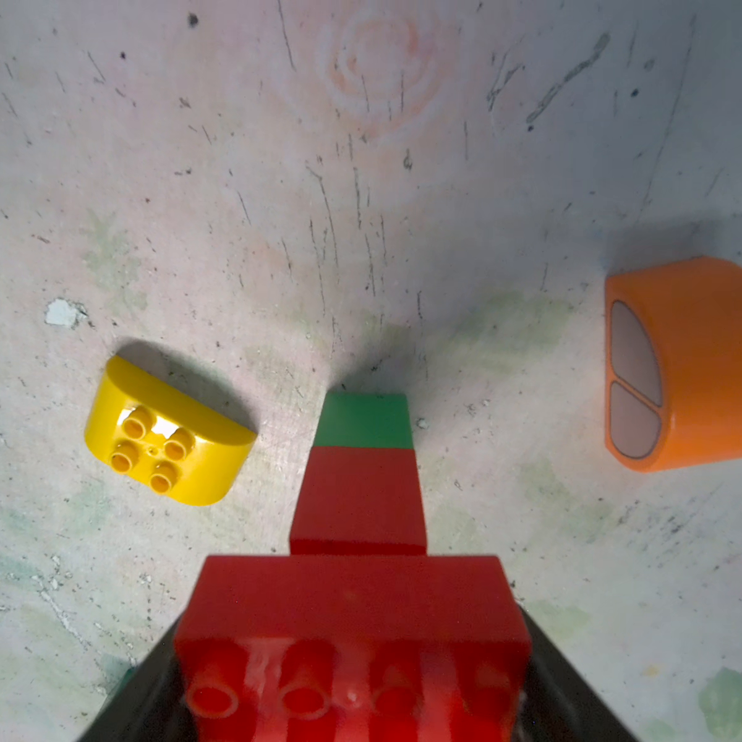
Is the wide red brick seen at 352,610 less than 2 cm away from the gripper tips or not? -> no
